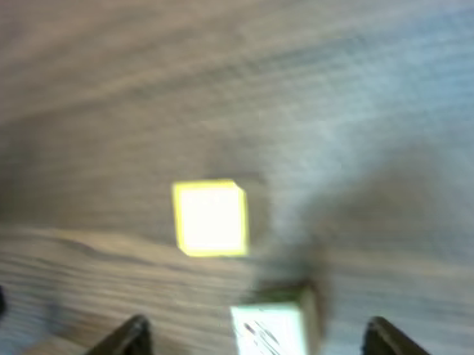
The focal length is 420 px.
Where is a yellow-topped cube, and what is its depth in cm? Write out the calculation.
Pixel: (209, 201)
Endpoints: (209, 180), (211, 255)
Size in pixels = sqrt((211 - 209)**2 + (255 - 180)**2) = 75 px
Physical size ~ 3.2 cm
Depth = focal length * physical size / size in pixels = 420 * 3.2 / 75 = 17.9 cm
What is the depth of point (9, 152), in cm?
25.0
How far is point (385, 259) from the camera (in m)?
0.184
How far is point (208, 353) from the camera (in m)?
0.215
